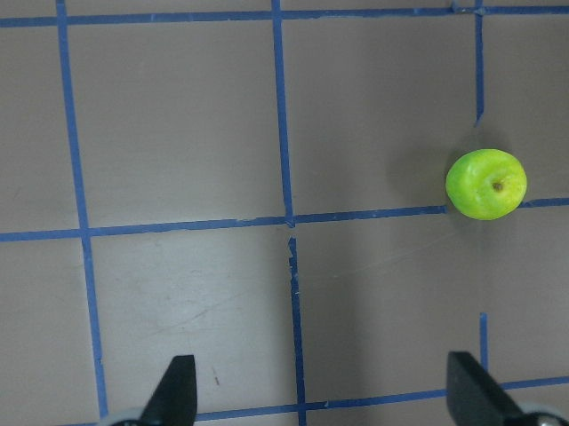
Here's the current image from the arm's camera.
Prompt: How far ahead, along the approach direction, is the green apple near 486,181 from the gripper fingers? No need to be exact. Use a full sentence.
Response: The gripper's remaining advance to be level with the green apple near 486,181 is 12 inches.

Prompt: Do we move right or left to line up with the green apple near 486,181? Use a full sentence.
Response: In this image, the green apple near 486,181 sits on the gripper's right.

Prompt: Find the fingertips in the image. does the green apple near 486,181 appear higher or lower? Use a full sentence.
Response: The green apple near 486,181 is higher in the image.

